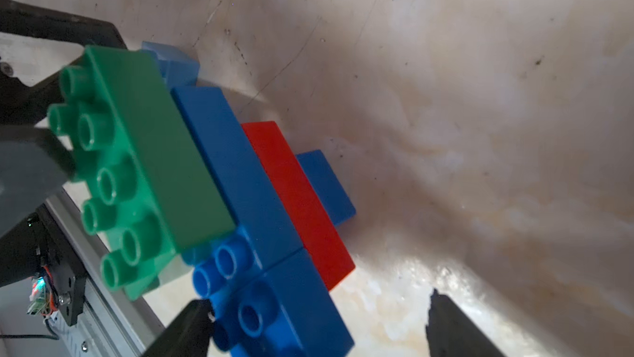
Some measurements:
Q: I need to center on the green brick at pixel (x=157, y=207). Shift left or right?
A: Left
